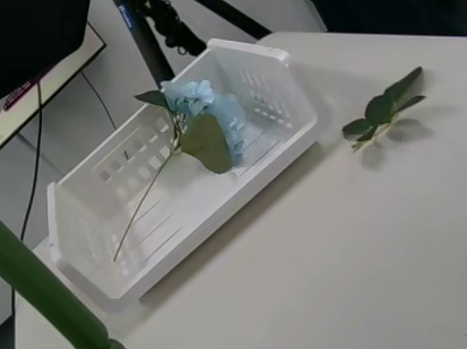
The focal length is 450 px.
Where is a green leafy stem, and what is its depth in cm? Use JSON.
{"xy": [380, 113], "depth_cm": 51.7}
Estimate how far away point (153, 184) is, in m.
0.741
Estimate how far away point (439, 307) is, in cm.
32.7
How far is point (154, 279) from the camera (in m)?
0.527
